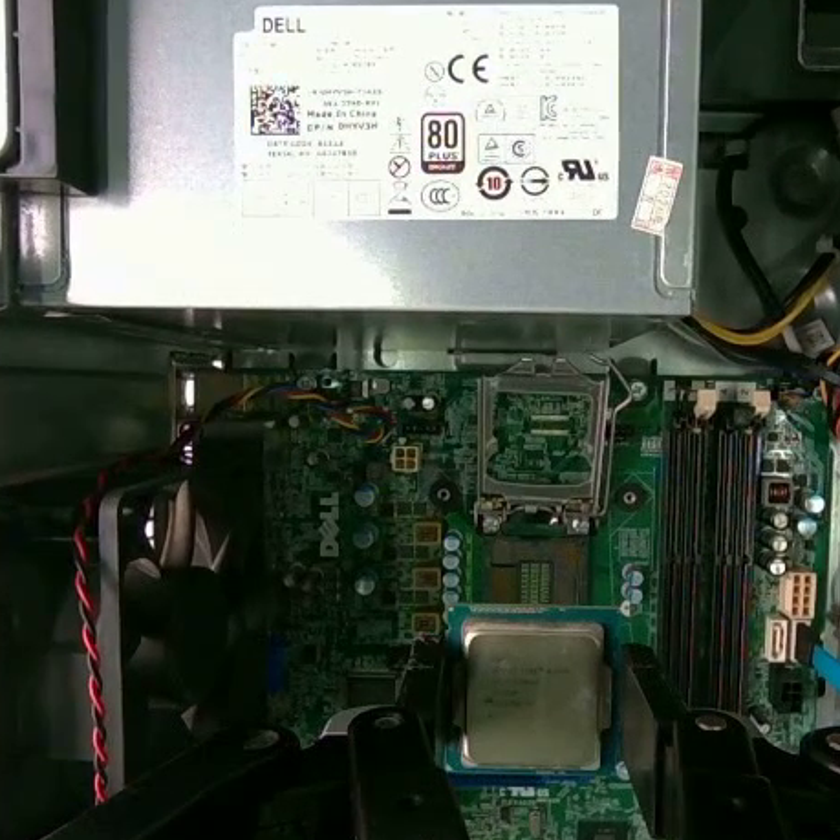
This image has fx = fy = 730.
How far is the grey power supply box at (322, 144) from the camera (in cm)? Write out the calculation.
Physical size ≈ 11.9 cm
Opposite edges: (109, 141), (696, 151)
Size in the image = sqrt((696 - 109)^2 + (151 - 141)^2) = 587 px
Distance = focal length * physical size / size in the image = 730 * 11.9 / 587 = 14.8 cm
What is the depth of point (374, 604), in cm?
29.6
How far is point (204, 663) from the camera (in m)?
0.199
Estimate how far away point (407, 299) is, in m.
0.148
